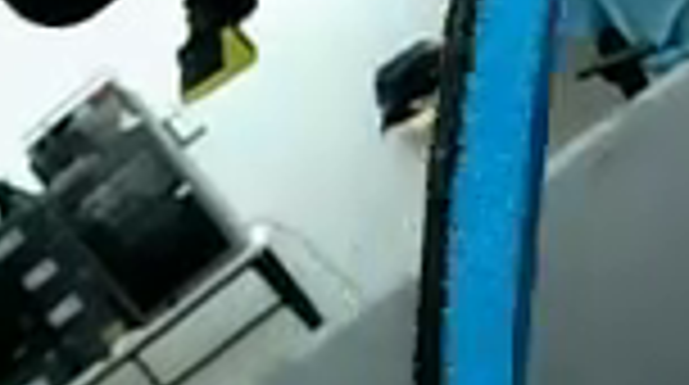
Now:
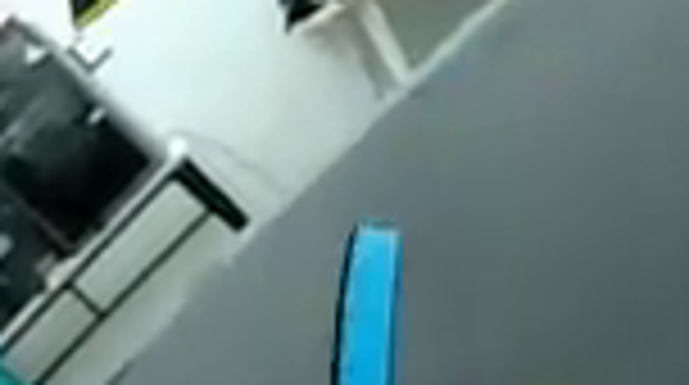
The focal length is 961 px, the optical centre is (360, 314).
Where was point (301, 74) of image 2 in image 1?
[392, 179]
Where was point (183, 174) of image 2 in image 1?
[262, 263]
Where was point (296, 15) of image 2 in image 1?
[393, 118]
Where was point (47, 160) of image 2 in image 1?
[129, 229]
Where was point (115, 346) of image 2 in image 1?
out of view
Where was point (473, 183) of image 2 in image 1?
[558, 312]
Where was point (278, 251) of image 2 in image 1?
[349, 357]
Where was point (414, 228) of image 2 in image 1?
hidden
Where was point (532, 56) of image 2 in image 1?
[630, 189]
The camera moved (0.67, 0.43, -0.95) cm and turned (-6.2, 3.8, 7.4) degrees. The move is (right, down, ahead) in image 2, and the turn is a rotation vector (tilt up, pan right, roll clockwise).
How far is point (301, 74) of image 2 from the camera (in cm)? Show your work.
In image 1: (392, 179)
Lens distortion: small
Corrected for the turn = (392, 179) rotated by (6.2, -3.8, -7.4) degrees = (303, 72)
Disparity in x = 303 − 301 = 2 px, too small to triangulate
Depth ≈ 305.7 cm
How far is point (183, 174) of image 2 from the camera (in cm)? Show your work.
In image 1: (262, 263)
Lens distortion: small
Corrected for the turn = (262, 263) rotated by (6.2, -3.8, -7.4) degrees = (183, 175)
Disparity in y = 175 − 174 = 1 px, too small to triangulate
Depth ≈ 265.9 cm
